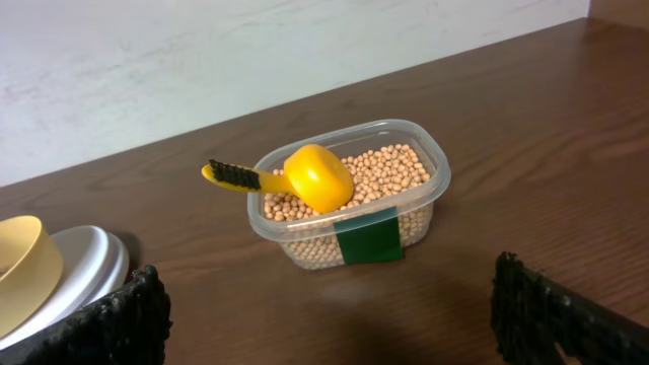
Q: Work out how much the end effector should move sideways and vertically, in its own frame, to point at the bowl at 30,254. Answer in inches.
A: left: 9.2 inches, down: 3.6 inches
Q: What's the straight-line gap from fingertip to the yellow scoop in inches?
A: 6.7 inches
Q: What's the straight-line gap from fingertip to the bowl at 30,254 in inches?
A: 11.3 inches
